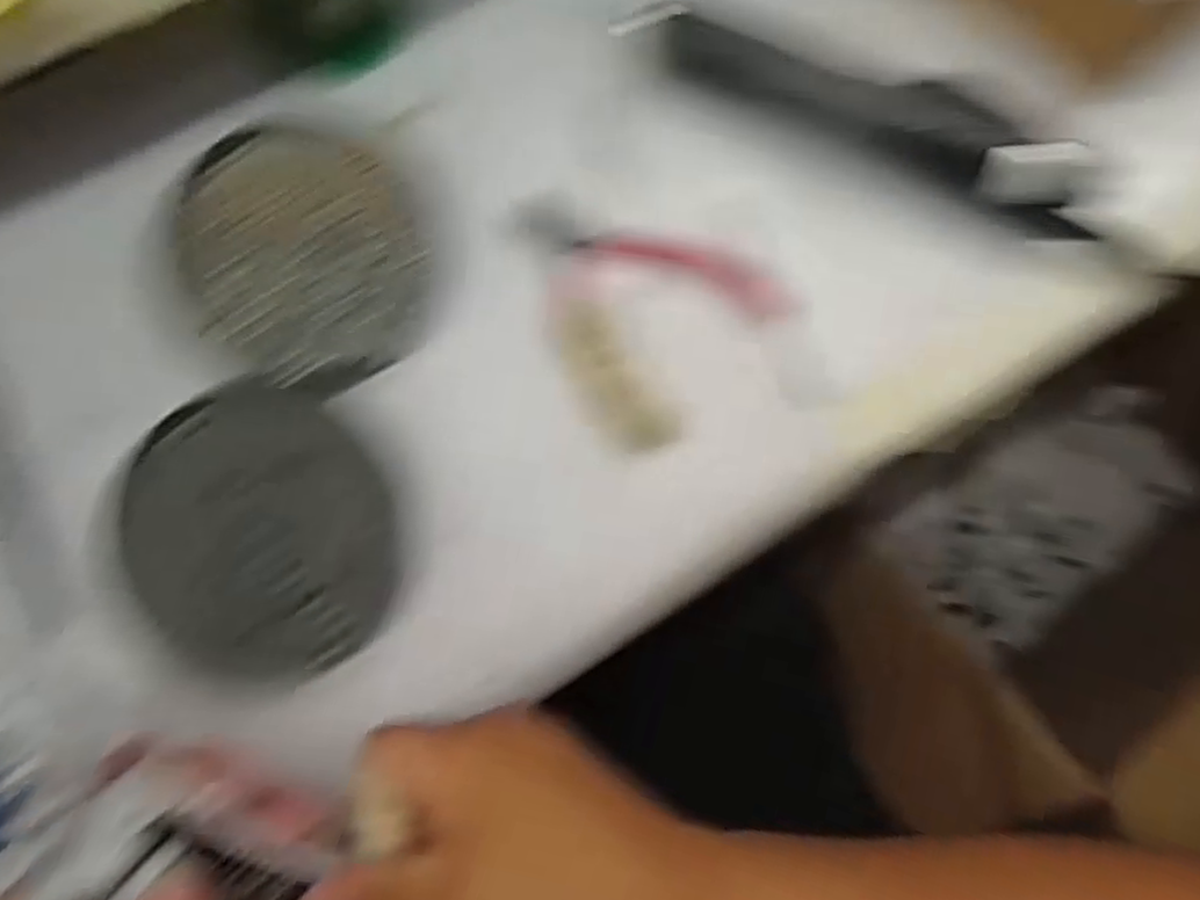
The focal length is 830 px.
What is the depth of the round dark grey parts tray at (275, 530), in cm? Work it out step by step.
Opposite edges: (256, 379), (256, 678)
Real size across the view ≈ 11.6 cm
Size in the image = 678 - 379 = 299 px
Depth = focal length * real size / size in the image = 830 * 11.6 / 299 = 32.2 cm
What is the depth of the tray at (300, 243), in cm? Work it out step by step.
Opposite edges: (300, 123), (300, 389)
Real size across the view ≈ 11.0 cm
Size in the image = 389 - 123 = 266 px
Depth = focal length * real size / size in the image = 830 * 11.0 / 266 = 34.3 cm
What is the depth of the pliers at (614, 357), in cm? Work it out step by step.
Opposite edges: (549, 315), (796, 315)
Real size across the view ≈ 10.6 cm
Size in the image = 796 - 549 = 247 px
Depth = focal length * real size / size in the image = 830 * 10.6 / 247 = 35.6 cm
